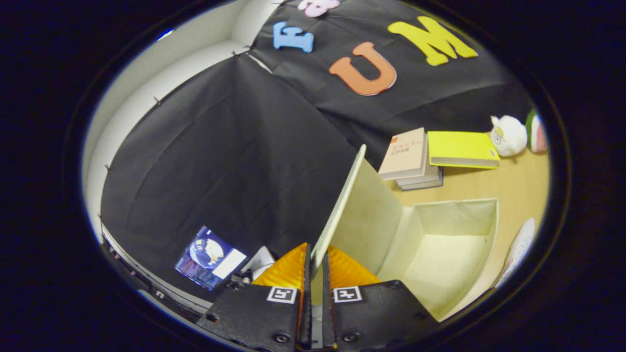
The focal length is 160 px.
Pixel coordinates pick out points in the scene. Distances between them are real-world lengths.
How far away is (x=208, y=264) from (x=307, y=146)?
35.75 inches

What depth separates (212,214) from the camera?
26.59 inches

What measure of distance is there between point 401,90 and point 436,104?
0.186 meters

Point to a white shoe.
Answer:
(520, 250)

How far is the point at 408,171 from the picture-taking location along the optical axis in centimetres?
45.8

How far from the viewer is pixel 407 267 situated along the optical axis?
28.0 centimetres

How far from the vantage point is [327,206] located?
90.8 cm

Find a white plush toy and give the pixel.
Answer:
(508,135)

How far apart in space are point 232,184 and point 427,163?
85.2cm

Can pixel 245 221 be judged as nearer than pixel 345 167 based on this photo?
Yes

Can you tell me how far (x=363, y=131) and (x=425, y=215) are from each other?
0.765 metres

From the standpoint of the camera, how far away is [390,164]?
0.539 meters

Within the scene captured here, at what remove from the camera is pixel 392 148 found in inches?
23.84

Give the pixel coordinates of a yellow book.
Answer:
(462, 148)

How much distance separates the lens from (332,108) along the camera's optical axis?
85.5 centimetres

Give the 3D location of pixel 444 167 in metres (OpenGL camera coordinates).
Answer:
(0.497, 0.055, -0.465)

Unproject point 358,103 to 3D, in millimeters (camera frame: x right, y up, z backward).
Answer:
(226, 484, -763)

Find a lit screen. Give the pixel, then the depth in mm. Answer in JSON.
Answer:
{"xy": [210, 257], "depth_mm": 520}

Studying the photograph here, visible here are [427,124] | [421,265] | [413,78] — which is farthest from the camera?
[427,124]

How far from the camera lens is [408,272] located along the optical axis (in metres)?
0.275

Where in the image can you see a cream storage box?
[481, 230]

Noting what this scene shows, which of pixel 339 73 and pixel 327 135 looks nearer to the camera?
pixel 339 73
